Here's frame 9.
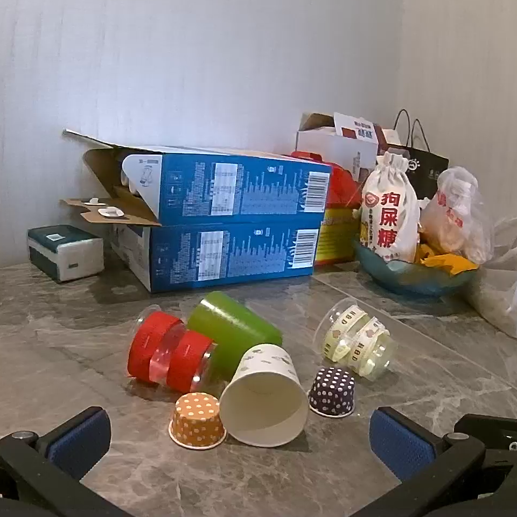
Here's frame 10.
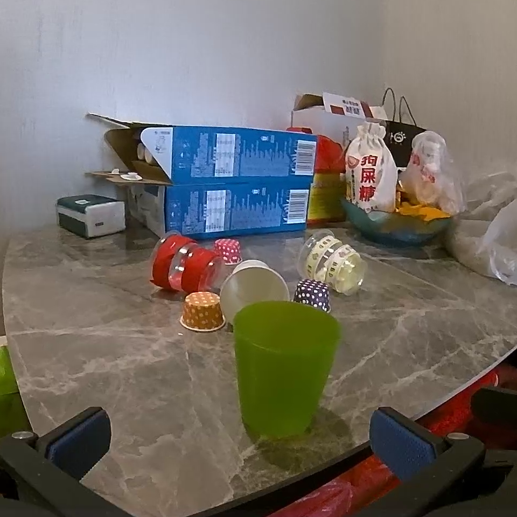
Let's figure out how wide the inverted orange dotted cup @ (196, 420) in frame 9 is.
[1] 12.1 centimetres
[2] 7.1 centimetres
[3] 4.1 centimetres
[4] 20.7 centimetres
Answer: [3] 4.1 centimetres
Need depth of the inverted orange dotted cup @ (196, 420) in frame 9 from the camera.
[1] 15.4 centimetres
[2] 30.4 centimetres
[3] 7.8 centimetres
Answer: [2] 30.4 centimetres
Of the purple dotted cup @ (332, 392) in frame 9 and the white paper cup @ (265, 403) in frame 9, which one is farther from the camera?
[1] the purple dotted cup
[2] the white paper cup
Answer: [1] the purple dotted cup
